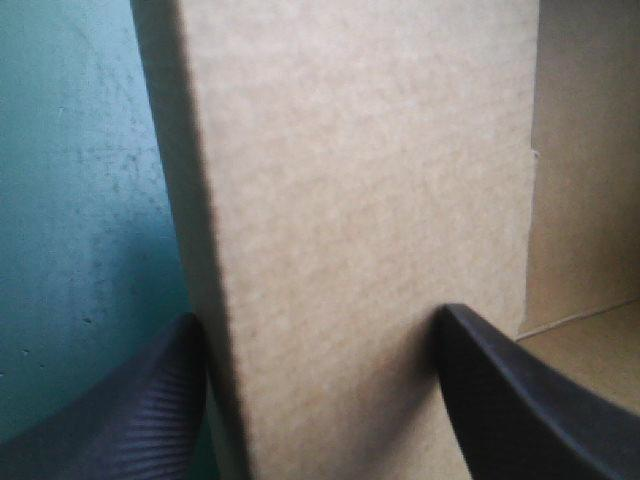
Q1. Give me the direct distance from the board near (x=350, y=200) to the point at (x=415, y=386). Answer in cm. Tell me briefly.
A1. ~5.4 cm

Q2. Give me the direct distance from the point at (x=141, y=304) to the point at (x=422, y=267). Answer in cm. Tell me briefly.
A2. ~20.3 cm

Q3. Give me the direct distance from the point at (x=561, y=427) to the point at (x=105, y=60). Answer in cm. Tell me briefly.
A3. ~30.7 cm

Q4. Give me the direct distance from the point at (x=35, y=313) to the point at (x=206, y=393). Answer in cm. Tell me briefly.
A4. ~17.1 cm

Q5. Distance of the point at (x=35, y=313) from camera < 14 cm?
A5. No.

